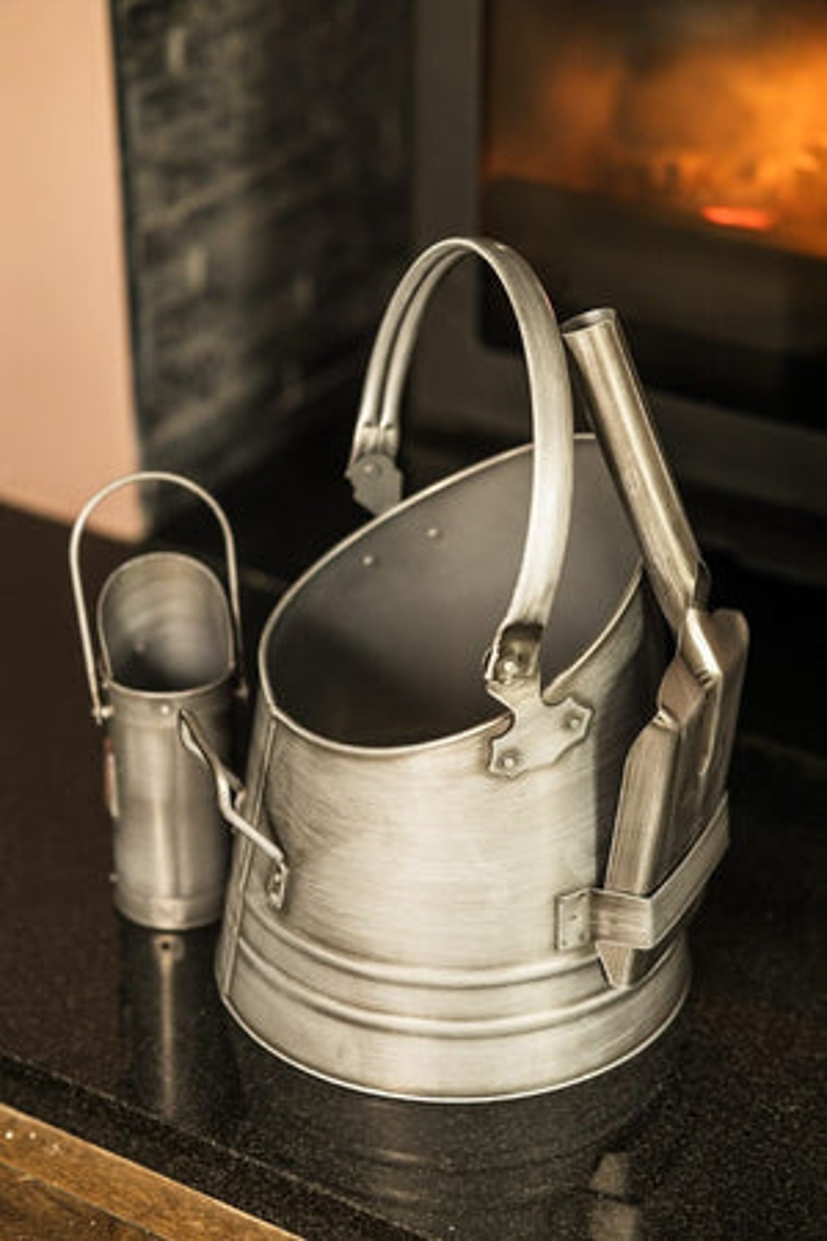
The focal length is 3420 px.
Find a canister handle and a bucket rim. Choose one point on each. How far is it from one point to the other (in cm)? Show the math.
Canister handle: at (547, 453), depth ≈ 175.1 cm
Bucket rim: at (464, 732), depth ≈ 183.6 cm
Gap in the image plane ≈ 15.1 cm
Depth gap = 183.6 - 175.1 = 8.5 cm
Distance = √(gap in the image plane² + depth gap²) = √(15.1² + 8.5²) = 17.3 cm
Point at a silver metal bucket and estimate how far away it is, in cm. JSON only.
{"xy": [472, 762], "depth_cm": 181.6}
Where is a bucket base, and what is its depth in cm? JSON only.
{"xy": [458, 1043], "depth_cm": 189.6}
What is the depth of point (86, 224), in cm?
246.3
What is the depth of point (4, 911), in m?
2.099
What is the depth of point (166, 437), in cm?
256.5
